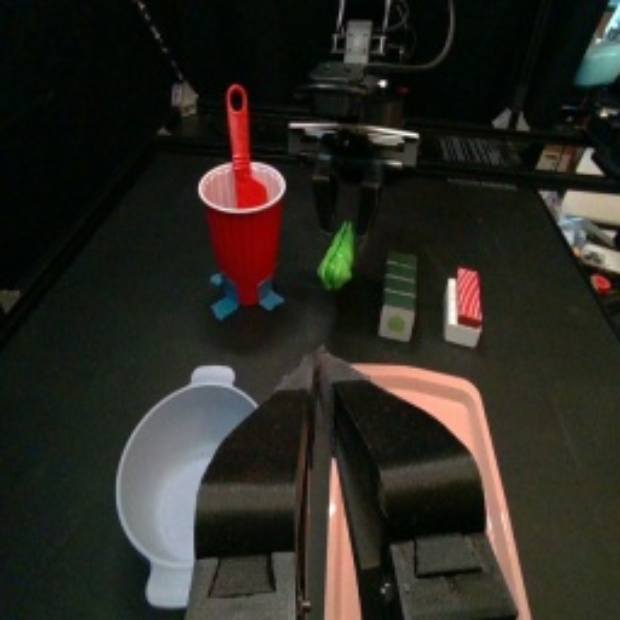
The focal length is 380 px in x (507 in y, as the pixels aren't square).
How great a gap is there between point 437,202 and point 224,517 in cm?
70.8

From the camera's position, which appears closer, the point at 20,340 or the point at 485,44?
the point at 20,340

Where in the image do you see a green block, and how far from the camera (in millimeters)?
[395,296], 477 millimeters

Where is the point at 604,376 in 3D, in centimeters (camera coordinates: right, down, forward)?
(36.2, 5.9, 46.4)

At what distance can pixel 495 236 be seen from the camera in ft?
2.120

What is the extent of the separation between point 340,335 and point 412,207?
0.982 feet

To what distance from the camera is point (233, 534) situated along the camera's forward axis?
7.0 centimetres

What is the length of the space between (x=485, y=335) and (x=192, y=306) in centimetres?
39.9

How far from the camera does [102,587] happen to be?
0.314 m

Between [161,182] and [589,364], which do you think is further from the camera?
[161,182]

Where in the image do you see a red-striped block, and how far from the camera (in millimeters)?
(468, 301), 494 millimeters

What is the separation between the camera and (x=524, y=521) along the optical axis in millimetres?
356

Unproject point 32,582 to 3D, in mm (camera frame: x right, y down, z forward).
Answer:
(-234, 170, 316)

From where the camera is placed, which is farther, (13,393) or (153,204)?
(153,204)

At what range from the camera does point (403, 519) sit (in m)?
0.071

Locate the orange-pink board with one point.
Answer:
(483, 475)

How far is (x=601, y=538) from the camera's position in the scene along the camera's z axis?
0.348m

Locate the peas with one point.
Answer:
(337, 250)

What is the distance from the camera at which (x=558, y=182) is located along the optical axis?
2.452 ft

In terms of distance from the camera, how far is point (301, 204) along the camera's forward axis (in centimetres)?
68.7

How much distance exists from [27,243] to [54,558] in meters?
0.384
